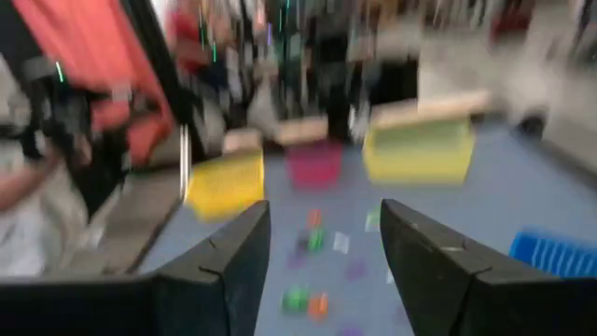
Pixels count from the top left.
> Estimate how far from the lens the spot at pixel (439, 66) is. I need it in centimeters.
About 379.2 cm.
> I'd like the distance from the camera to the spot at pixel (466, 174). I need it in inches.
20.8 in, roughly.
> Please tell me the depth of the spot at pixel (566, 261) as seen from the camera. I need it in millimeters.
Close to 313 mm.
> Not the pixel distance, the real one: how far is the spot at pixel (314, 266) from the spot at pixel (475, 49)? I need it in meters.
My estimate is 4.576 m.
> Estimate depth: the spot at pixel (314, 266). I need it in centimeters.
Close to 42.2 cm.
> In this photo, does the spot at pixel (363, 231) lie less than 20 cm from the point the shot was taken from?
no
